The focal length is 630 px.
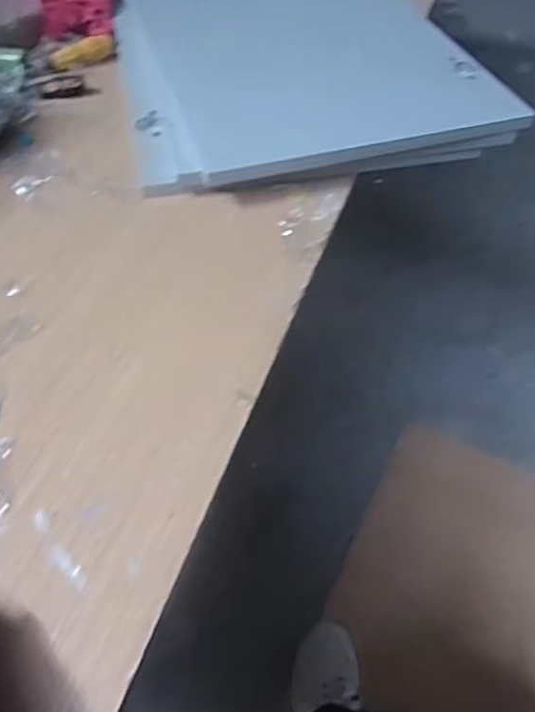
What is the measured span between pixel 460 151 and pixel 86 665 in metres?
0.636

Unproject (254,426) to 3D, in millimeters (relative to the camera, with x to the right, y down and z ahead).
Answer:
(-27, 134, 1267)

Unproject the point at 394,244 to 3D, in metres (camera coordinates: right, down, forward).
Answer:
(0.415, -0.370, 2.038)

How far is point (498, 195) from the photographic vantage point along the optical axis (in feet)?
6.808

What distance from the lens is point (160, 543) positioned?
45.2 cm

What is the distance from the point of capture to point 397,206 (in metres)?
2.051

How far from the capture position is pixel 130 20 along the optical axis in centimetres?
88.7

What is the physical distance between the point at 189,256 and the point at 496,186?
5.737 ft

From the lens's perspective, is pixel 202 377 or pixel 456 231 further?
pixel 456 231

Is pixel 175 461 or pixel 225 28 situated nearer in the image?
pixel 175 461

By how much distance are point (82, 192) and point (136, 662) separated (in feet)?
1.559

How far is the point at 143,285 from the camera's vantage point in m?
0.597

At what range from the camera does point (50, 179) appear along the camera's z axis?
0.697 m

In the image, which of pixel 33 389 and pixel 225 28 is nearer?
pixel 33 389

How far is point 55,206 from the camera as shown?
26.26 inches

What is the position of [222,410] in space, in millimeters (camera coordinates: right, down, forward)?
(-36, 42, 512)

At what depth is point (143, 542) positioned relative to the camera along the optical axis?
453mm

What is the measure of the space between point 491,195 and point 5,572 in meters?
2.000

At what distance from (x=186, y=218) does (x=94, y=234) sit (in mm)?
96

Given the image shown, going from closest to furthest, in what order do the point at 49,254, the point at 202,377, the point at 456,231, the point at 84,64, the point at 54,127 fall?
the point at 202,377 → the point at 49,254 → the point at 54,127 → the point at 84,64 → the point at 456,231

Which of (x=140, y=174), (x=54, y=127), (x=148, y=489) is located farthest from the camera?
(x=54, y=127)

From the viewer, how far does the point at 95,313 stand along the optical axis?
0.573m

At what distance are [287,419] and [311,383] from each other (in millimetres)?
98
